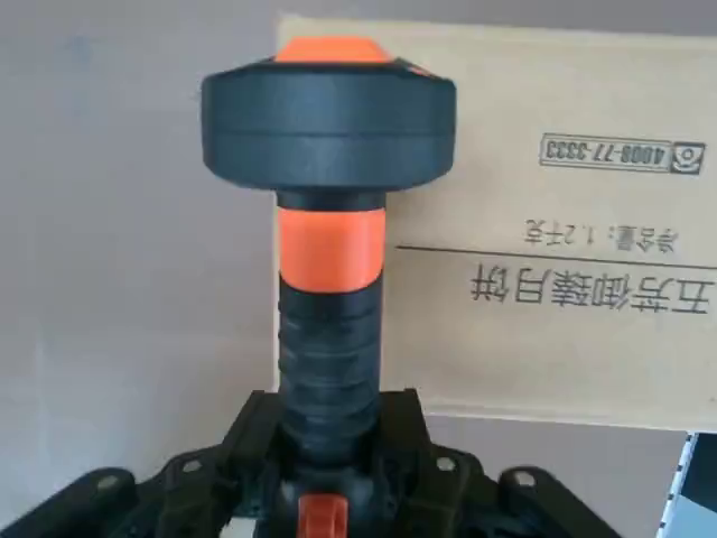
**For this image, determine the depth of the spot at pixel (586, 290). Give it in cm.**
21.7 centimetres.

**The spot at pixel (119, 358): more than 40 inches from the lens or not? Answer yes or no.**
no

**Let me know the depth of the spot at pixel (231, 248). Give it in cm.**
About 46.4 centimetres.

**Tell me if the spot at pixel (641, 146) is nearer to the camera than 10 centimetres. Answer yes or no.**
no

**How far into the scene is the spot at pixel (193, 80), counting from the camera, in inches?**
It's 16.9 inches away.

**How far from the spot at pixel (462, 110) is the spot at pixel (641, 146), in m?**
0.086 metres

